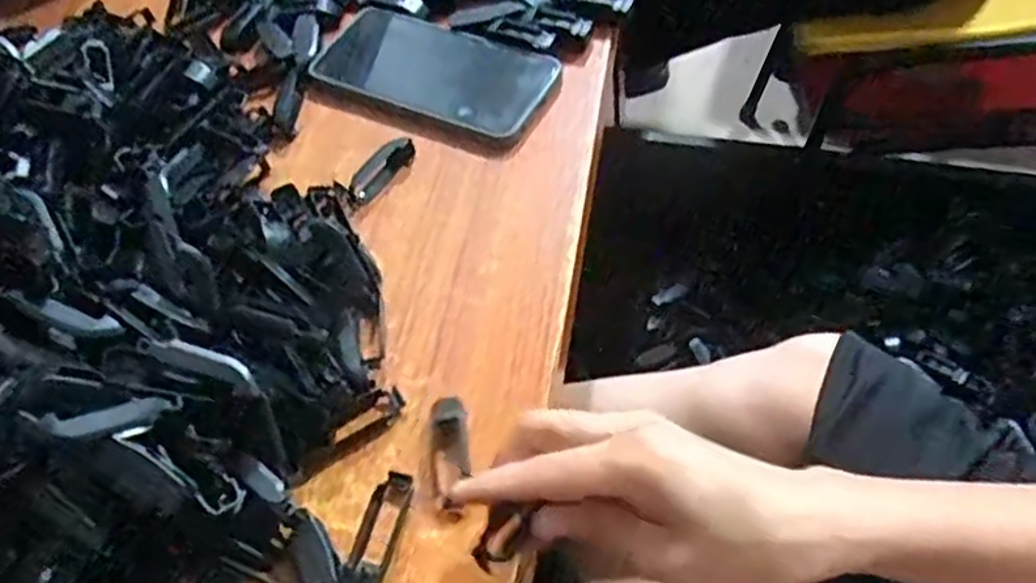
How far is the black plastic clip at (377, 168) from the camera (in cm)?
47.0
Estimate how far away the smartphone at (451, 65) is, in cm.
51.0
